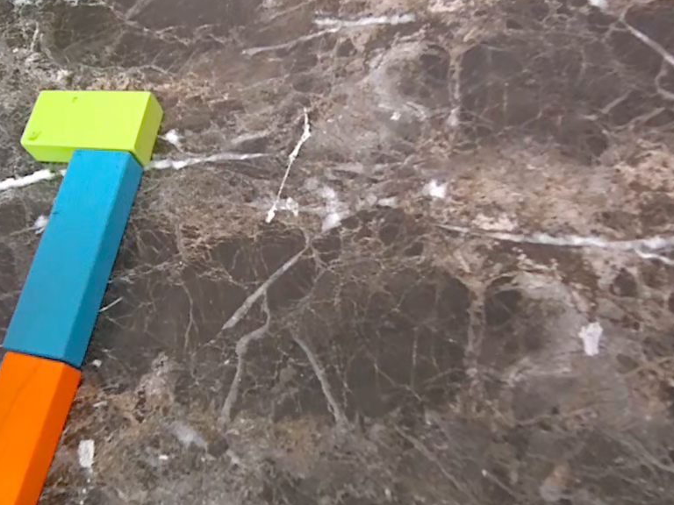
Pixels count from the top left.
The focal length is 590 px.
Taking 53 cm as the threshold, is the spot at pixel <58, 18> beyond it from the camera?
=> no
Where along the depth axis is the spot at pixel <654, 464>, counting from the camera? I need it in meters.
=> Somewhere near 0.194 m.
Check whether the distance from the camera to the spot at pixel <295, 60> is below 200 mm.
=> no
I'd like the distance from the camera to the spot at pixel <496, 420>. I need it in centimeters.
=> Roughly 20.5 cm from the viewpoint.
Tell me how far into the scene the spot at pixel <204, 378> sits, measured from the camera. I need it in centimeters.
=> I'd estimate 22.5 cm.
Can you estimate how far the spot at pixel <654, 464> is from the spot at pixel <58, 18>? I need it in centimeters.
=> approx 34.0 cm
